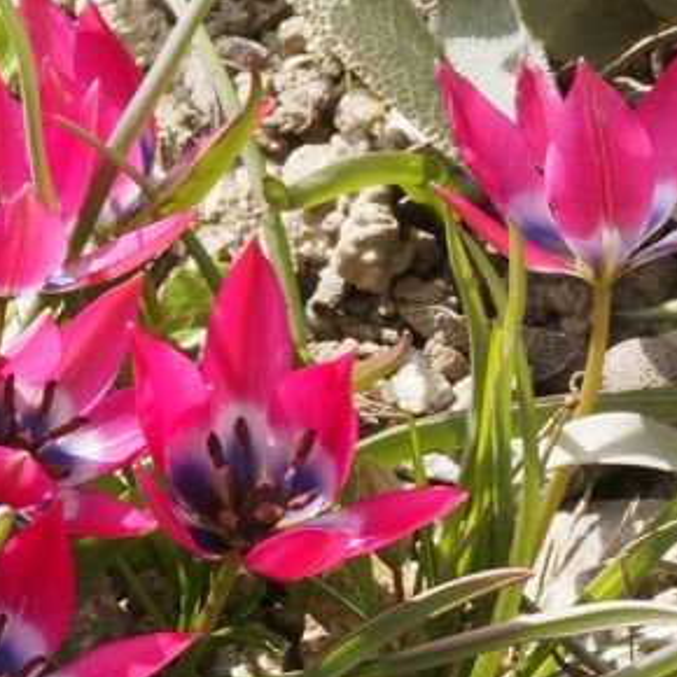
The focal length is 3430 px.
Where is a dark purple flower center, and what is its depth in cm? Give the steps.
Pixel: (246, 489)
Endpoints: (178, 498), (318, 477)
Span in pixels = √((318 − 178)² + (498 − 477)²) = 142 px
Physical span ≈ 2.3 cm
Distance from the camera = focal length × physical span / span in pixels = 3430 × 2.3 / 142 = 55.6 cm
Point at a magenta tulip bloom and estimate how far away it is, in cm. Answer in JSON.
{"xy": [594, 166], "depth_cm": 60.0}
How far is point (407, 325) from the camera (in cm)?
73.0
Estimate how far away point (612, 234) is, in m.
0.60
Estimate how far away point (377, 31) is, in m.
0.70
